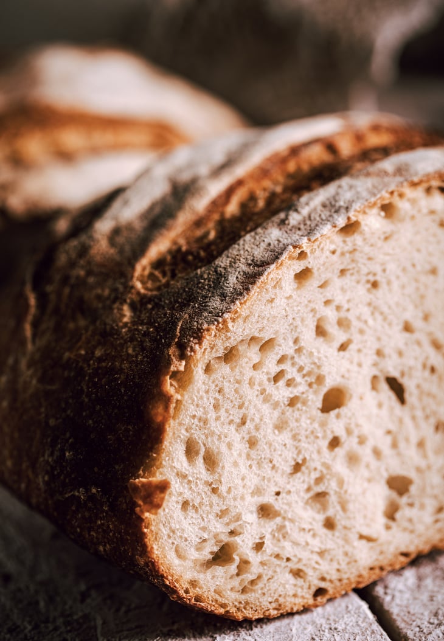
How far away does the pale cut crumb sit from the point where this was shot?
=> Approximately 0.18 m.
